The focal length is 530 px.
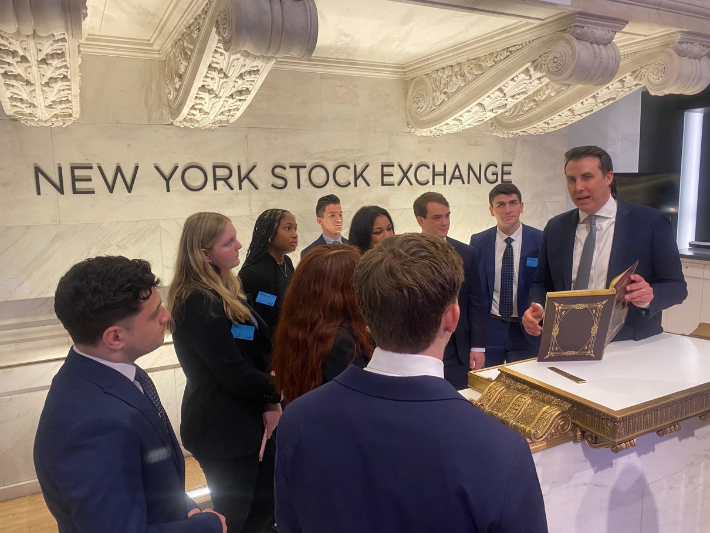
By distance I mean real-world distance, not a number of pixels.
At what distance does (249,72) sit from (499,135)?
307 cm

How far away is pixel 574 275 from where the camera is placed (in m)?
2.72

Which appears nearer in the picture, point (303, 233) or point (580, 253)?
point (580, 253)

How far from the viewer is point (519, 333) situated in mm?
3725

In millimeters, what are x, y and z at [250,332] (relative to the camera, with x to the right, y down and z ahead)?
(-482, 306, 2432)

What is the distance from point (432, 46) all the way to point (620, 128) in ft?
11.8

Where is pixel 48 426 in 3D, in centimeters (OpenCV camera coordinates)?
(-74, 38, 126)

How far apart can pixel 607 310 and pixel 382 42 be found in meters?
2.91

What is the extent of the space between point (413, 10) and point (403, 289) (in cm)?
283

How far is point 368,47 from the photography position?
165 inches

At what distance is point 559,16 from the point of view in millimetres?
3229

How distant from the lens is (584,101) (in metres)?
4.55

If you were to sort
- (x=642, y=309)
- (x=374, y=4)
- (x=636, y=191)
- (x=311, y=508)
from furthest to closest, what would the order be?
(x=636, y=191), (x=374, y=4), (x=642, y=309), (x=311, y=508)

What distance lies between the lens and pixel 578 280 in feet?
8.82

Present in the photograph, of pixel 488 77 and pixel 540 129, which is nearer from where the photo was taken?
pixel 488 77

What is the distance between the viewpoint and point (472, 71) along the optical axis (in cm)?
407

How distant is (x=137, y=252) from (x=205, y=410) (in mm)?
2068

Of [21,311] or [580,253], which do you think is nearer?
[580,253]

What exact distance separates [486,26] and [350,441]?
3.33 meters

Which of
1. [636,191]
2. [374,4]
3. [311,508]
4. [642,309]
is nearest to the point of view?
[311,508]

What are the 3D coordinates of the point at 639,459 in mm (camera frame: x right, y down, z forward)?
(1072, 729, 1979)

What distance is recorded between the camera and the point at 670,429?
179cm

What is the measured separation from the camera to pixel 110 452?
1.24 m
